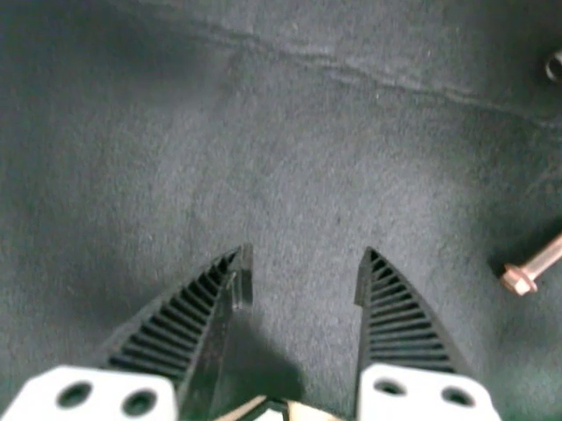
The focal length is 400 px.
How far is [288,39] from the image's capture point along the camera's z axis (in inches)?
8.06

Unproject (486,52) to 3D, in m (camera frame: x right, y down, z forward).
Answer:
(0.109, -0.079, 0.204)

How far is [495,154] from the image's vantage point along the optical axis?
21.5 centimetres

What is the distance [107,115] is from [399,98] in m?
0.155

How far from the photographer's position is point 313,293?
9.14 inches

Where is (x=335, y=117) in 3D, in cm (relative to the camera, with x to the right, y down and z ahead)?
(3.2, -4.7, 21.2)

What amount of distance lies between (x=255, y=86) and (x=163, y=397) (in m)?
0.170

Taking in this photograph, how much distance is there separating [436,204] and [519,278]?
5.8 cm

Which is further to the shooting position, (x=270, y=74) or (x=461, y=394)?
(x=270, y=74)

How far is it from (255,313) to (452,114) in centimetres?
15.5

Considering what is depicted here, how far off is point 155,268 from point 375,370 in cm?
17.6

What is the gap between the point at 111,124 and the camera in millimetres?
215

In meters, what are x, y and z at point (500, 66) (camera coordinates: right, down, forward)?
(0.116, -0.072, 0.205)

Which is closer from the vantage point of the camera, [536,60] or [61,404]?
[61,404]

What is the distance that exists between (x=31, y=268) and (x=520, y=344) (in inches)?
11.41

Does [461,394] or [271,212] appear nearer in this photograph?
[461,394]

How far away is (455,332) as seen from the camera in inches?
9.27

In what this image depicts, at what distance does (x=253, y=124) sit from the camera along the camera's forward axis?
21.4 cm

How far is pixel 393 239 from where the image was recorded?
0.737 ft

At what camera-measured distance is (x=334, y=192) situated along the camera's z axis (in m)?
0.220

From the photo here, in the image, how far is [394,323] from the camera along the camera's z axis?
9.6cm
